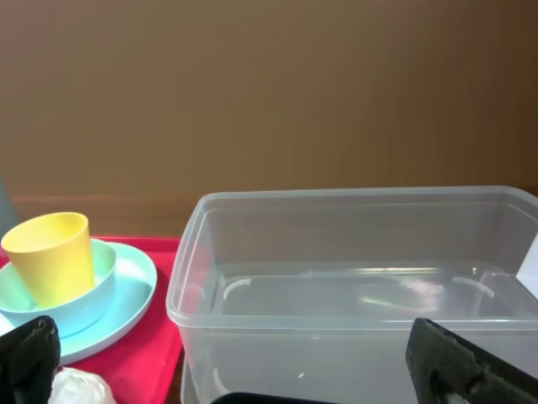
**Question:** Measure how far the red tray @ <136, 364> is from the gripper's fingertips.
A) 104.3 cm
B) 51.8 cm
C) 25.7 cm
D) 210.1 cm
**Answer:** C)

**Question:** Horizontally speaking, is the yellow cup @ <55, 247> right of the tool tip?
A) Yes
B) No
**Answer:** B)

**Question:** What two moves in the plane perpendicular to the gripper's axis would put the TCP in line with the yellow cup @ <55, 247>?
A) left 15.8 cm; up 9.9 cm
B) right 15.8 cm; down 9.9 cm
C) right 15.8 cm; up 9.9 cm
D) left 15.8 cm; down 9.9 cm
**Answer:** D)

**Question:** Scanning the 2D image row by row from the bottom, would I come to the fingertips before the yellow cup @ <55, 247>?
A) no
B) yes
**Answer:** B)

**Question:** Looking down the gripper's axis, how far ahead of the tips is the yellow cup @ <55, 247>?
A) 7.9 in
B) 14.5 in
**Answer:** A)

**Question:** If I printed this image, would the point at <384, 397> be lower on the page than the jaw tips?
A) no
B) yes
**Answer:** B)

